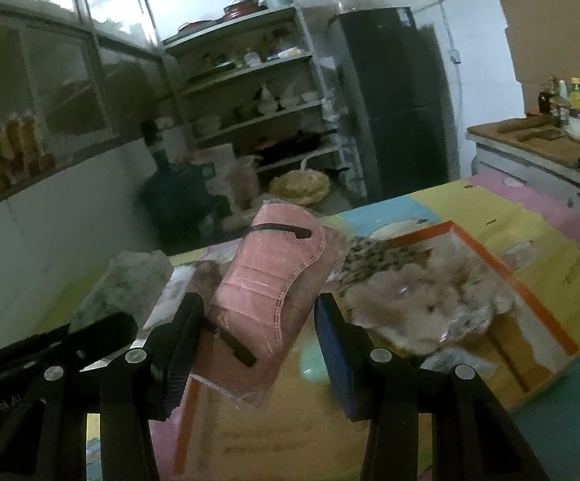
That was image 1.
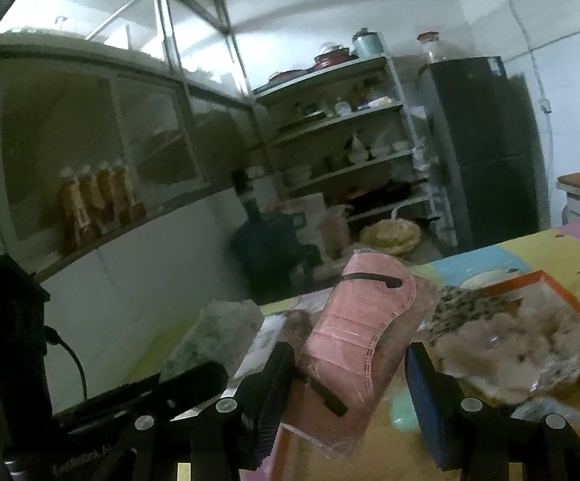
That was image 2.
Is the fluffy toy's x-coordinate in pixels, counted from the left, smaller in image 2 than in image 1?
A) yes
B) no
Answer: B) no
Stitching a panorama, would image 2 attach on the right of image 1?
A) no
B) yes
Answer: A) no
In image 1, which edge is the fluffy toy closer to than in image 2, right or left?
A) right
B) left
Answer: B) left
